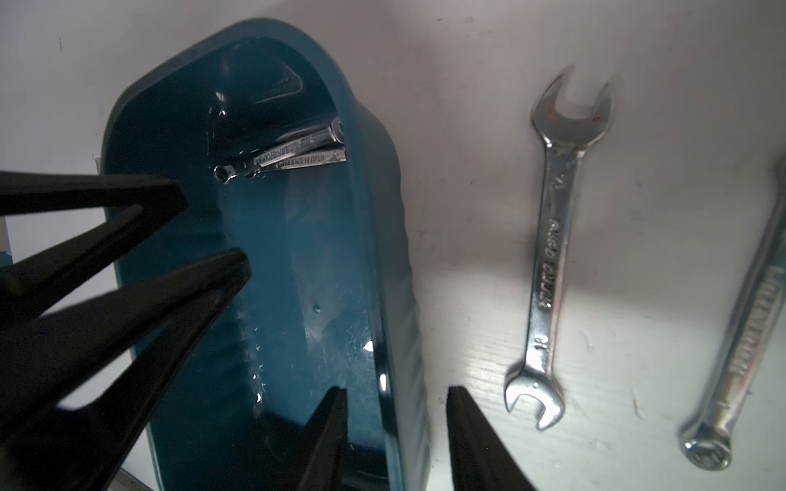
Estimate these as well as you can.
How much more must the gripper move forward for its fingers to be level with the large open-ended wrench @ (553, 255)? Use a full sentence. Ignoring sideways offset, the large open-ended wrench @ (553, 255) is ahead of the fingertips along the gripper's axis by 0.045 metres.
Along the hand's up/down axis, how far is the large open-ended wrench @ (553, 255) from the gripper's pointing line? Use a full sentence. The TCP, moving up or down in the tool frame to center on the large open-ended wrench @ (553, 255), needs to go 0.029 metres up.
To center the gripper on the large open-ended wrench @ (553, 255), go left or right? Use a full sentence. To center on the large open-ended wrench @ (553, 255), the arm must translate right.
